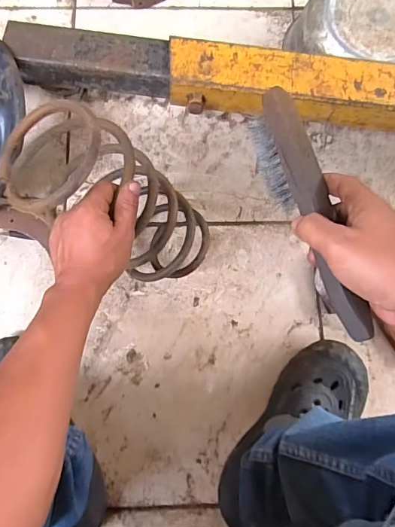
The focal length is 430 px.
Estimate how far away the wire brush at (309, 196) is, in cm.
37.0
